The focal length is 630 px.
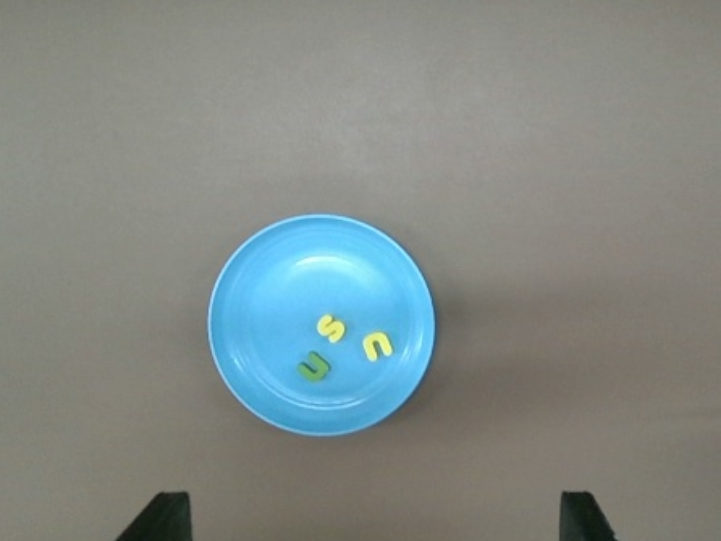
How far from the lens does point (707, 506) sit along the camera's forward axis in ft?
1.890

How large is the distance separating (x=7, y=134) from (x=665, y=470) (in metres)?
0.679

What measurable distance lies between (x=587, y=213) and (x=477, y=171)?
10.7 cm

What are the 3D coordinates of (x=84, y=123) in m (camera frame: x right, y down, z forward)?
(-0.242, -0.130, 0.574)

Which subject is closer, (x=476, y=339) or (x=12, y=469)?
(x=476, y=339)

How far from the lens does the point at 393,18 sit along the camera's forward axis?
545 mm

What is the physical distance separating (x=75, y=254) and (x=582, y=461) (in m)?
0.507

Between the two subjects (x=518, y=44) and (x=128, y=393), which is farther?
(x=128, y=393)

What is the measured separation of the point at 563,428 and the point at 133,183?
0.454 m

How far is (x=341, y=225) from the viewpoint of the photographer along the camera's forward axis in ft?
1.803

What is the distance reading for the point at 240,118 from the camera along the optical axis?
1.850 ft

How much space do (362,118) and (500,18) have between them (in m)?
0.149

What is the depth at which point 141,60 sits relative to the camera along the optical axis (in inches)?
22.21

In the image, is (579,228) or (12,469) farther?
(12,469)

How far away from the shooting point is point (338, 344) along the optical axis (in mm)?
575

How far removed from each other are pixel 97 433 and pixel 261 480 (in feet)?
0.518

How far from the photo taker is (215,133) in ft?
1.860

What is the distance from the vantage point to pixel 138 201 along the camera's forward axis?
1.898 feet

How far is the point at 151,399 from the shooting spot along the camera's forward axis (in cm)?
60.0

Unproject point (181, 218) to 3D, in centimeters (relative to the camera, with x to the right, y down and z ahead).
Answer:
(-15.9, -4.6, 57.8)

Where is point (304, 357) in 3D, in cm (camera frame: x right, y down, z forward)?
(-5.0, 7.9, 57.8)
